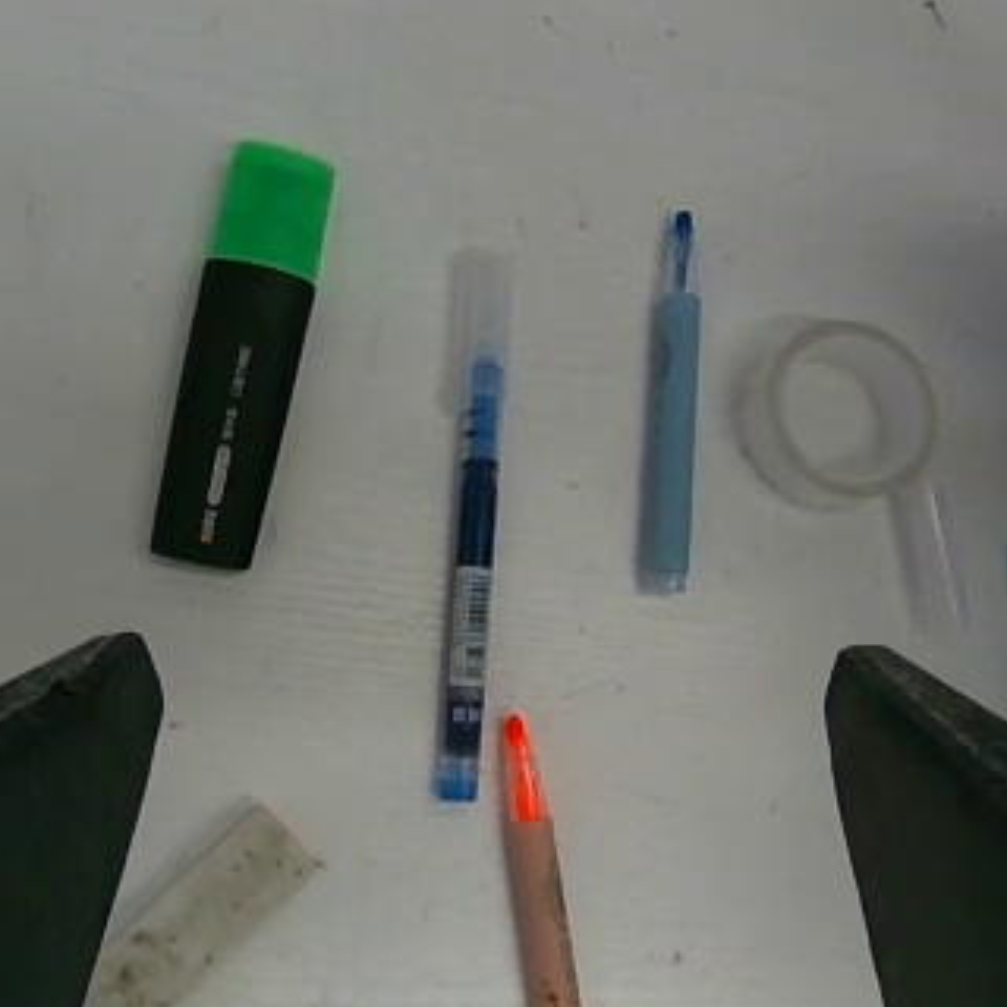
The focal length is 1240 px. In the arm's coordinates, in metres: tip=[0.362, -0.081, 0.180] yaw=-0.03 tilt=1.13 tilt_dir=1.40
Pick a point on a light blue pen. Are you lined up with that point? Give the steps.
Light blue pen: at (675, 316)
Spot straight below the gripper: (325, 737)
Gap right in the image ≈ 0.088 m
Gap up in the image ≈ 0.115 m
Image right, in the arm's axes = (cos(yaw), sin(yaw)) = (cos(-0.03), sin(-0.03)) = (1.000, -0.030)
Image up, in the arm's axes = (-sin(yaw), cos(yaw)) = (0.030, 1.000)
Move = gap right × image right + gap up × image up = 0.088 × (1.000, -0.030) + 0.115 × (0.030, 1.000) = (0.091, 0.112) m
New position = tip + move = (0.362, -0.081) + (0.091, 0.112) = (0.453, 0.031) m
Length of the move = √(0.091² + 0.112²) = 0.144 m
Lined up (within 0.02 m)? 0.144 ≥ 0.02, so no
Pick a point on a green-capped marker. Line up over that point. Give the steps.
Green-capped marker: at (256, 291)
Spot straight below the gripper: (325, 737)
Gap right in the image ≈ -0.023 m
Gap up in the image ≈ 0.105 m
Image right, in the arm's axes = (cos(yaw), sin(yaw)) = (cos(-0.03), sin(-0.03)) = (1.000, -0.030)
Image up, in the arm's axes = (-sin(yaw), cos(yaw)) = (0.030, 1.000)
Move = gap right × image right + gap up × image up = -0.023 × (1.000, -0.030) + 0.105 × (0.030, 1.000) = (-0.020, 0.106) m
New position = tip + move = (0.362, -0.081) + (-0.020, 0.106) = (0.342, 0.025) m
Length of the move = √((-0.020)² + 0.106²) = 0.108 m
Lined up before the move (within 0.02 m)? 0.108 ≥ 0.02, so no
